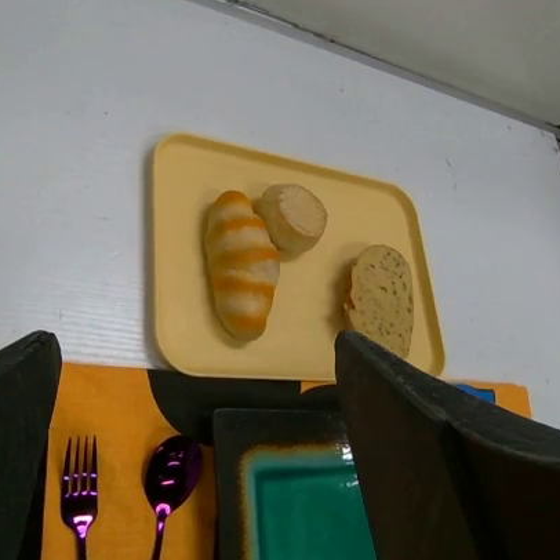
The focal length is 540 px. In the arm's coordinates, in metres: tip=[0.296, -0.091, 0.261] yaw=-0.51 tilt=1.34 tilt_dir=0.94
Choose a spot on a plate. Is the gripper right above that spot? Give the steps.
Plate: pixel (193, 167)
Spot straight below the gripper: (46, 447)
Error right in the image ≈ 0.100 m
Error up in the image ≈ 0.247 m
Image right, in the arm's axes = (cos(yaw), sin(yaw)) = (cos(-0.51), sin(-0.51)) = (0.873, -0.488)
Image up, in the arm's axes = (-sin(yaw), cos(yaw)) = (0.488, 0.873)
Move = error right × image right + error up × image up = 0.100 × (0.873, -0.488) + 0.247 × (0.488, 0.873) = (0.208, 0.167) m
New position = tip + move = (0.296, -0.091) + (0.208, 0.167) = (0.504, 0.076) m
Distance to move = √(0.208² + 0.167²) = 0.267 m
Lined up (within 0.02 m)? 0.267 ≥ 0.02, so no
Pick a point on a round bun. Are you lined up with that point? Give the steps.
Round bun: pixel (291, 211)
Spot straight below the gripper: (46, 447)
Error right in the image ≈ 0.178 m
Error up in the image ≈ 0.202 m
Image right, in the arm's axes = (cos(yaw), sin(yaw)) = (cos(-0.51), sin(-0.51)) = (0.873, -0.488)
Image up, in the arm's axes = (-sin(yaw), cos(yaw)) = (0.488, 0.873)
Move = error right × image right + error up × image up = 0.178 × (0.873, -0.488) + 0.202 × (0.488, 0.873) = (0.254, 0.089) m
New position = tip + move = (0.296, -0.091) + (0.254, 0.089) = (0.550, -0.002) m
Distance to move = √(0.254² + 0.089²) = 0.269 m
Lined up (within 0.02 m)? 0.269 ≥ 0.02, so no
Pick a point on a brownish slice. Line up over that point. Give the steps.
Brownish slice: pixel (377, 302)
Spot straight below the gripper: (46, 447)
Error right in the image ≈ 0.277 m
Error up in the image ≈ 0.139 m
Image right, in the arm's axes = (cos(yaw), sin(yaw)) = (cos(-0.51), sin(-0.51)) = (0.873, -0.488)
Image up, in the arm's axes = (-sin(yaw), cos(yaw)) = (0.488, 0.873)
Move = error right × image right + error up × image up = 0.277 × (0.873, -0.488) + 0.139 × (0.488, 0.873) = (0.310, -0.014) m
New position = tip + move = (0.296, -0.091) + (0.310, -0.014) = (0.606, -0.105) m
Distance to move = √(0.310² + (-0.014)²) = 0.310 m
Already lined up (within 0.02 m)? 0.310 ≥ 0.02, so no
